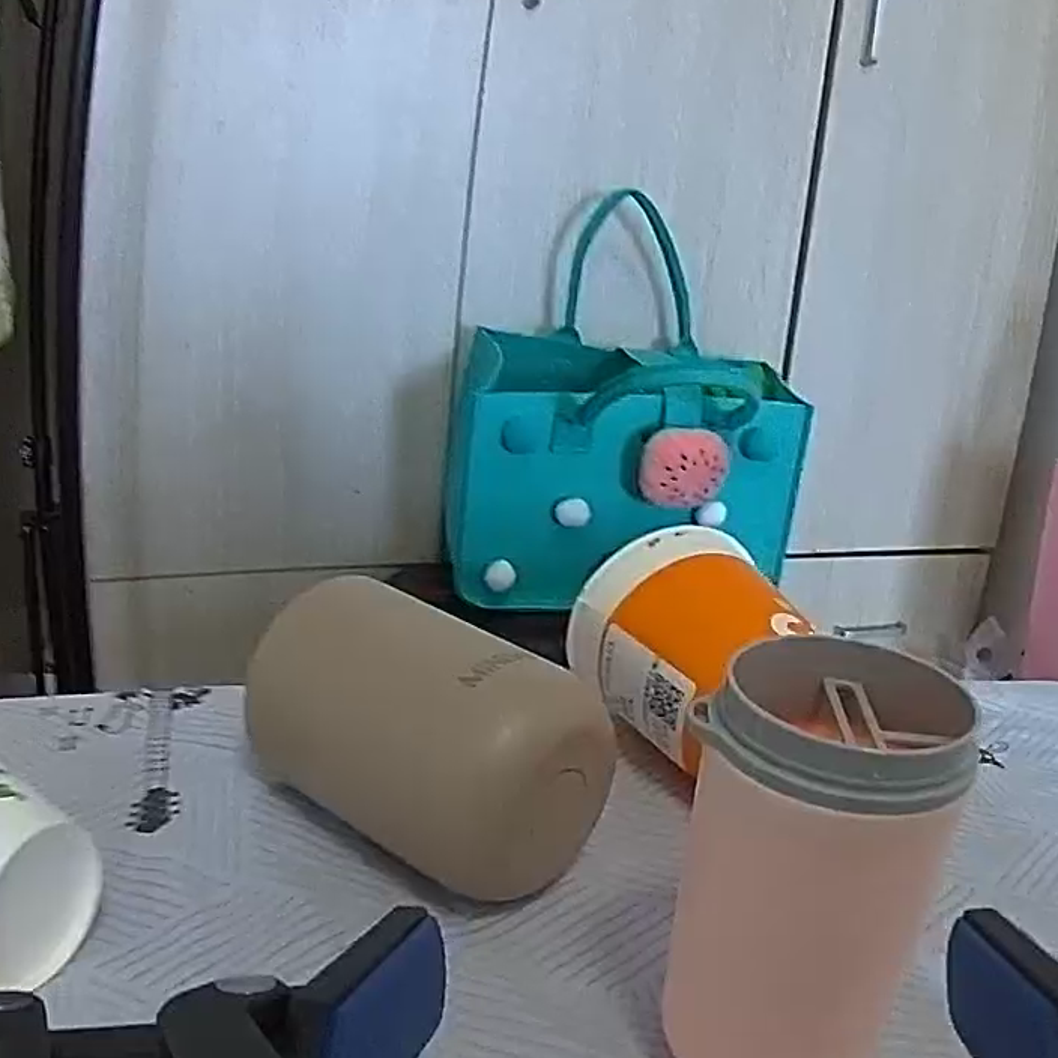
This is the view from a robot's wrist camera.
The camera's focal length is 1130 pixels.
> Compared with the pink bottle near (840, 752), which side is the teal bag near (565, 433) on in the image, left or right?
left
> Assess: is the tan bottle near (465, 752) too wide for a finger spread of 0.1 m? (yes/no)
No.
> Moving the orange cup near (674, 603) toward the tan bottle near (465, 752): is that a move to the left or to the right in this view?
left
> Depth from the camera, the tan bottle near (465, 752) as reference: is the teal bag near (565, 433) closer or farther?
farther
